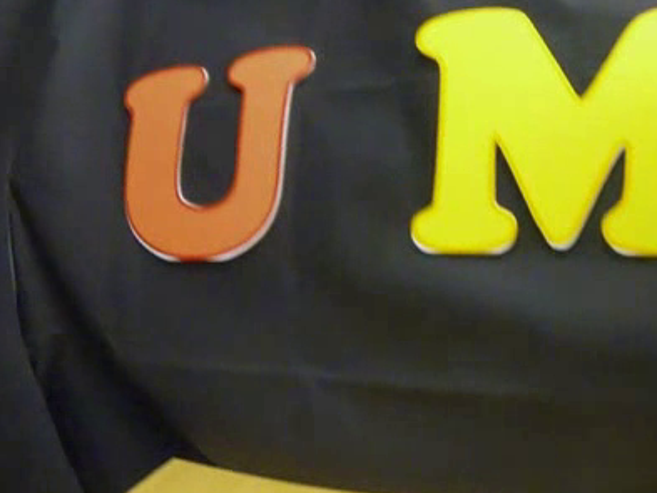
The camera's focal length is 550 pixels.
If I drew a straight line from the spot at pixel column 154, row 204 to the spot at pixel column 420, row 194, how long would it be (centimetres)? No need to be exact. 39cm
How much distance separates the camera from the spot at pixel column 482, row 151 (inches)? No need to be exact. 21in
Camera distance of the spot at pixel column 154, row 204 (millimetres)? 735mm
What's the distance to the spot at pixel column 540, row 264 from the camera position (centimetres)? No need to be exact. 51cm
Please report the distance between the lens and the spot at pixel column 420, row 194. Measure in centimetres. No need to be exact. 56cm
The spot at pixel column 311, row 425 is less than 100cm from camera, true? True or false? true
